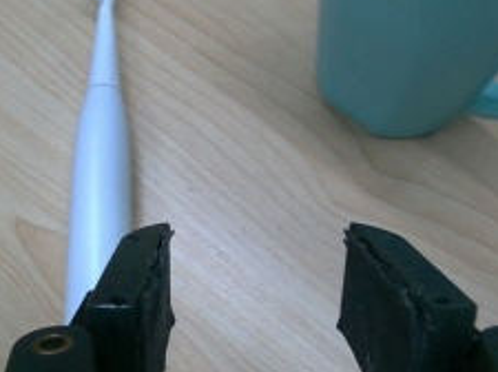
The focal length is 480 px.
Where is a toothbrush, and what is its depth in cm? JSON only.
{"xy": [100, 211], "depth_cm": 18.7}
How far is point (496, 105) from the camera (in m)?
0.192
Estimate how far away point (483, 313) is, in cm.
18.7
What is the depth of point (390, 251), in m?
0.086
